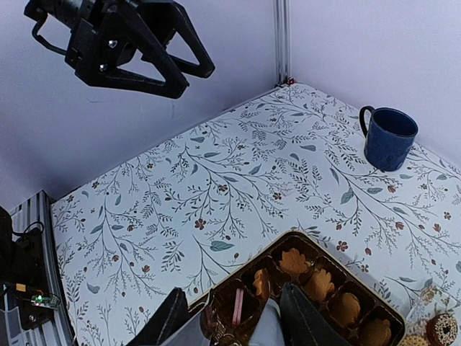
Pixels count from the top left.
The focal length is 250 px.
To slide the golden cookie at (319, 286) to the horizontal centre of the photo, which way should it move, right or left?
left
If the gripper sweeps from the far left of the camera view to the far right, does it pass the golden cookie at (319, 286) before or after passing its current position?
after
